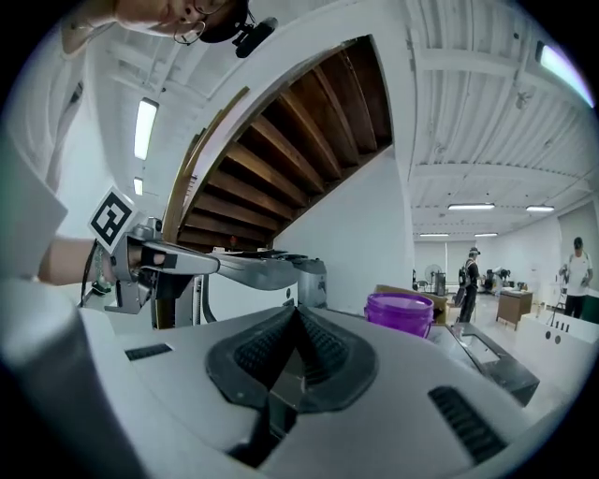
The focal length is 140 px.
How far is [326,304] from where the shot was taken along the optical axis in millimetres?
1386

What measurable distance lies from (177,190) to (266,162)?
3.097 ft

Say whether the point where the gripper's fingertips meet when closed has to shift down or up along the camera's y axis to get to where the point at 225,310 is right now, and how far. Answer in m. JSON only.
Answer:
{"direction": "down", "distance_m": 0.249}

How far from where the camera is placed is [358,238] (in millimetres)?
1507

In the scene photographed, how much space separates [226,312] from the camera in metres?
0.499

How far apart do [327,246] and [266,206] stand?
84.9cm

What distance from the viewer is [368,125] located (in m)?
1.108

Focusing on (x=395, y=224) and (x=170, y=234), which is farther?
(x=395, y=224)

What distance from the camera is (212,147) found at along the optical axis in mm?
981

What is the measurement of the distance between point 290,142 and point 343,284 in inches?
61.93

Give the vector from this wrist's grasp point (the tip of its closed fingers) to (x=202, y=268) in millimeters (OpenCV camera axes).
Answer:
(-135, -7, 69)

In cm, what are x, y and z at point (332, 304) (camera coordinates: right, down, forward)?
(37.4, 81.3, 158.0)

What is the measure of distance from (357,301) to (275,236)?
1.410 m

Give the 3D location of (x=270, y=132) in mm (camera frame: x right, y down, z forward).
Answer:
(-240, -796, 913)

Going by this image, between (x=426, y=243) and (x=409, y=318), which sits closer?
(x=409, y=318)

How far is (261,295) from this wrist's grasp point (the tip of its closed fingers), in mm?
495

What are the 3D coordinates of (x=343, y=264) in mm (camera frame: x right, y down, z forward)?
(483, 312, 1557)

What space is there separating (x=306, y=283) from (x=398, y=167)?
165.6cm

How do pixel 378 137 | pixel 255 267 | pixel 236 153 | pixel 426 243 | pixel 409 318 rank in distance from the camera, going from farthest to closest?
1. pixel 426 243
2. pixel 378 137
3. pixel 236 153
4. pixel 255 267
5. pixel 409 318

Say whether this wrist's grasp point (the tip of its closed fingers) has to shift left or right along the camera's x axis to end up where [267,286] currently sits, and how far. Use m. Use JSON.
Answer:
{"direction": "left", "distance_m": 0.137}

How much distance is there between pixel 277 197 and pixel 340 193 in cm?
76.8

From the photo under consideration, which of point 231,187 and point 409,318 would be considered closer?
point 409,318

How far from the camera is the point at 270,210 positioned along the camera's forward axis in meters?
1.584

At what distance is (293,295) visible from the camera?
2.495 ft

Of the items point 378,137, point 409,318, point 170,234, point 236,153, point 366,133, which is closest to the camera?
point 409,318

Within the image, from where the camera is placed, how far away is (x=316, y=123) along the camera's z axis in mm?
1038

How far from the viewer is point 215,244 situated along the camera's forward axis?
164.7cm
